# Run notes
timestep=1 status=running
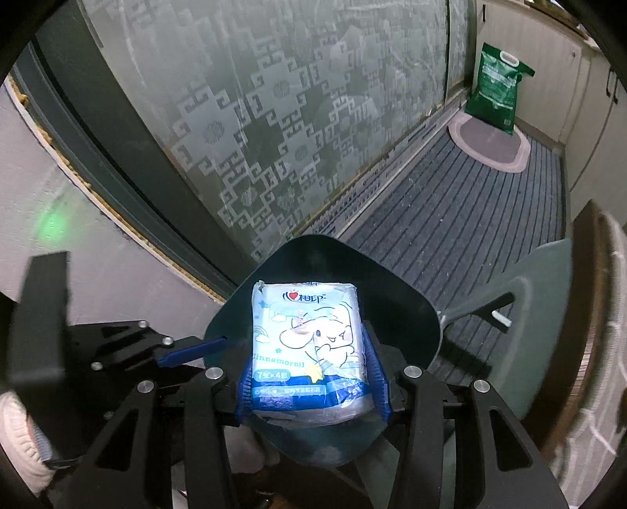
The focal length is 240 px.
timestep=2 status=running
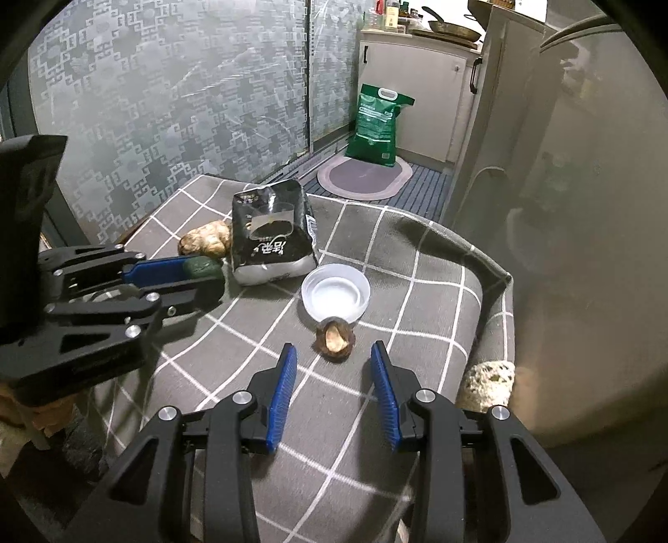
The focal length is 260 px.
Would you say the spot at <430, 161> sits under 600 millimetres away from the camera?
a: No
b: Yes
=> a
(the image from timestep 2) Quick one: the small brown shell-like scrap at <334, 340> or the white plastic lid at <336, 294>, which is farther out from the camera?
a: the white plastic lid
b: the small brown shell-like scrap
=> a
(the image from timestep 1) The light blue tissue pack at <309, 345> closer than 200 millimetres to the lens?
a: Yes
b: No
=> a
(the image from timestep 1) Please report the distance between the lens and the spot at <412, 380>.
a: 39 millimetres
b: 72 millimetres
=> b
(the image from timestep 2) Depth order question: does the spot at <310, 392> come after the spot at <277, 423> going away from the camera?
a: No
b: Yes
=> b
